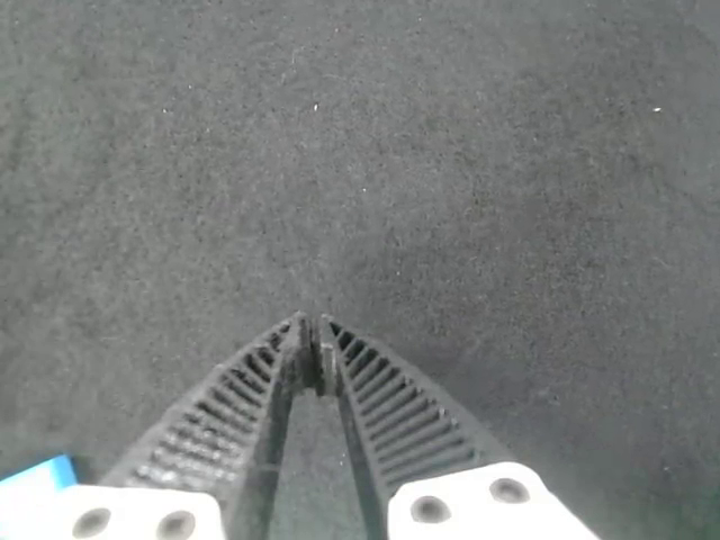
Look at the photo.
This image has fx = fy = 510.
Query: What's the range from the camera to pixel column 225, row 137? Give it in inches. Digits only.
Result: 6.4
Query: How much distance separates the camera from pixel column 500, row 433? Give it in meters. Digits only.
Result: 0.150
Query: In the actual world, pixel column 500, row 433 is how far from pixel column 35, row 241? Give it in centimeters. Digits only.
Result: 15.2
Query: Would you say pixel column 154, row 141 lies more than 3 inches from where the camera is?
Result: Yes.
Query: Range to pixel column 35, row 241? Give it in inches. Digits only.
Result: 6.2
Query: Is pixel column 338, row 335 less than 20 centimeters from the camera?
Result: Yes.
